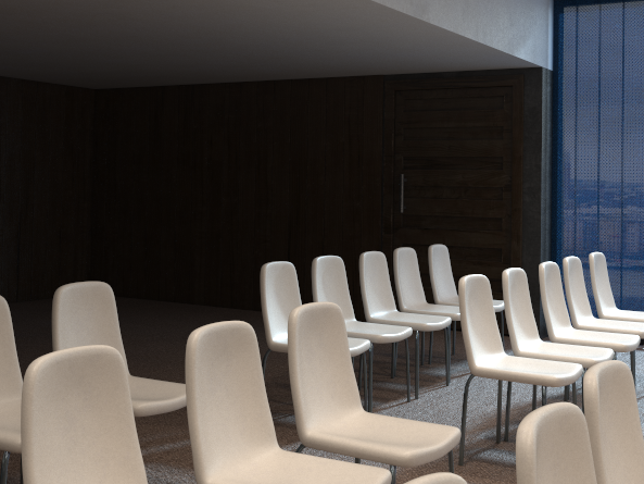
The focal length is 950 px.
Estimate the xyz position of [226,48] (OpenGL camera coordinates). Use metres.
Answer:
(-0.79, 1.59, -7.72)

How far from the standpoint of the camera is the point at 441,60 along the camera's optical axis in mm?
8268

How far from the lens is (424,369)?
7.21 m

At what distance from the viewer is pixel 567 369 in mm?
4814

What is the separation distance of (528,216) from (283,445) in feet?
14.6

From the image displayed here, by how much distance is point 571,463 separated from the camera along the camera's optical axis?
2061mm

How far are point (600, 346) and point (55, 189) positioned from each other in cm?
708

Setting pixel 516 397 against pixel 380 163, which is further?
pixel 380 163

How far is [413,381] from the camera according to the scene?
676cm

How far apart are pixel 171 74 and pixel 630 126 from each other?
448 centimetres

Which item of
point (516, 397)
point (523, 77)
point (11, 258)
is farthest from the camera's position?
point (11, 258)

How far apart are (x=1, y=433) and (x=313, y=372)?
112 centimetres

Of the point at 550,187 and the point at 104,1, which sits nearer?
the point at 104,1

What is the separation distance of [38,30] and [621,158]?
509cm

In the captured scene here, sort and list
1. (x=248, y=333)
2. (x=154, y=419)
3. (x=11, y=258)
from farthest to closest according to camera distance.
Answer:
(x=11, y=258), (x=154, y=419), (x=248, y=333)

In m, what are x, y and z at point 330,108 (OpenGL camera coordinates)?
(0.09, 1.37, -9.68)

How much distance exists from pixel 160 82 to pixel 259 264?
90.7 inches

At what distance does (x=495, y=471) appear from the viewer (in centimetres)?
468

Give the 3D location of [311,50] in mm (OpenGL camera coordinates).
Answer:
(-89, 1583, -7778)

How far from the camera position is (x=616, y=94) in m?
8.54

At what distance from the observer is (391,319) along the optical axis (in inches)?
257

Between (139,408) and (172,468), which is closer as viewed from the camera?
(139,408)

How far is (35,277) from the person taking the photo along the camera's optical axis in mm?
10641
